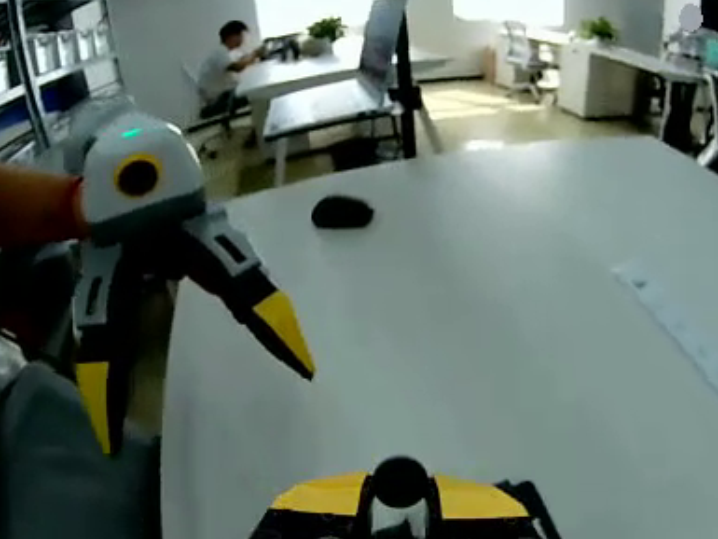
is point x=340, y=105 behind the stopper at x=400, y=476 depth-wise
Yes
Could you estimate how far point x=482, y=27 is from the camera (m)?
3.966 m, roughly.
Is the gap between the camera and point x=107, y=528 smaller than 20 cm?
No
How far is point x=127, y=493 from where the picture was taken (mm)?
Depth: 282 mm.
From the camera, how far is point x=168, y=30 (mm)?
Point x=168, y=30 sits about 3189 mm away.
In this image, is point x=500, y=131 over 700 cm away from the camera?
No
